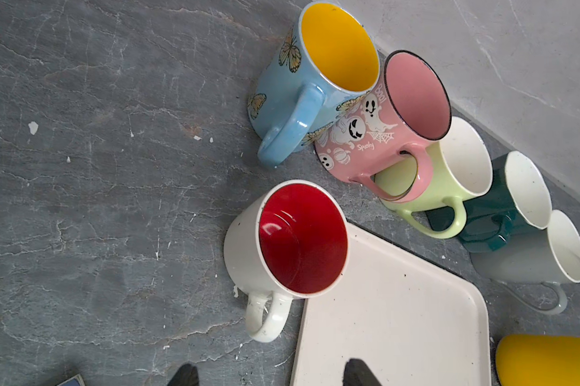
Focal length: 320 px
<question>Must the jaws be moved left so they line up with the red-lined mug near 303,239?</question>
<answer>Nope</answer>
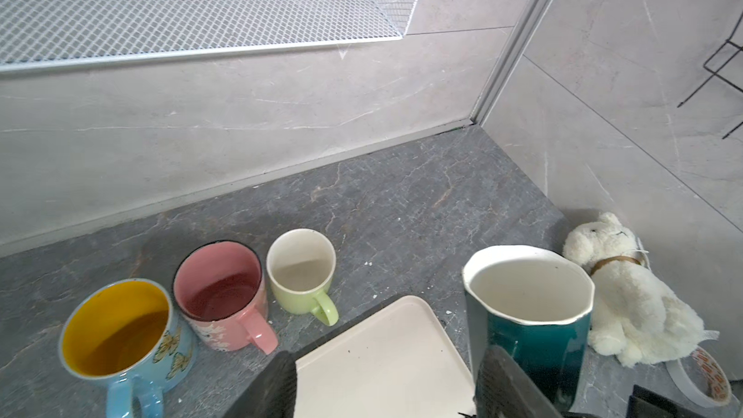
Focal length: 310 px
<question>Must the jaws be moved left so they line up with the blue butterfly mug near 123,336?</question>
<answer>Yep</answer>
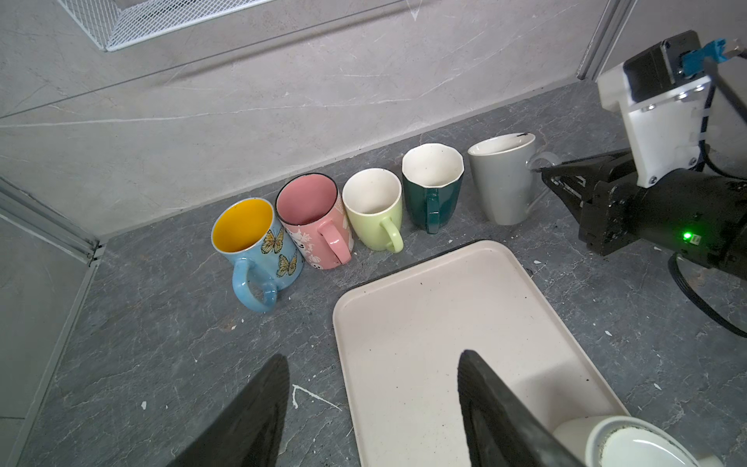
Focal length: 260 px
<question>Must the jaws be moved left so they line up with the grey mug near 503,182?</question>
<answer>Nope</answer>
